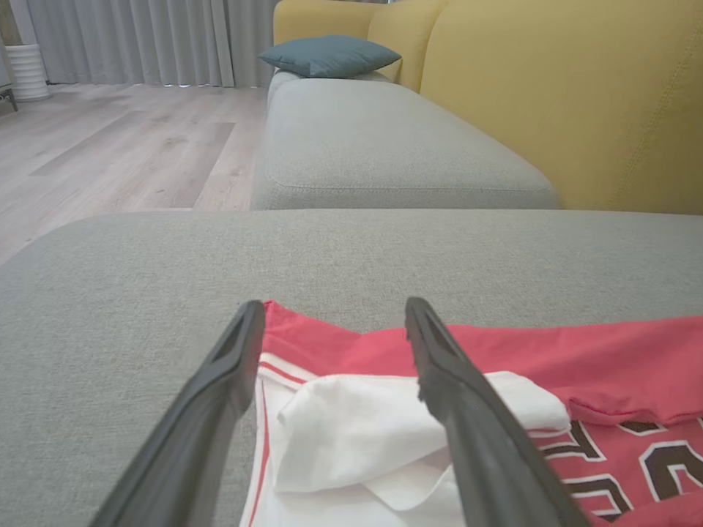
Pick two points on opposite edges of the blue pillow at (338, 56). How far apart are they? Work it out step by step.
True span ≈ 64.5 cm
Endpoints: (260, 56), (400, 56)
Span in pixels = 400 - 260 = 140 px
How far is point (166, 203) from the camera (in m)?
1.233
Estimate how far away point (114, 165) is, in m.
1.508
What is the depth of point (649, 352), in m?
0.221
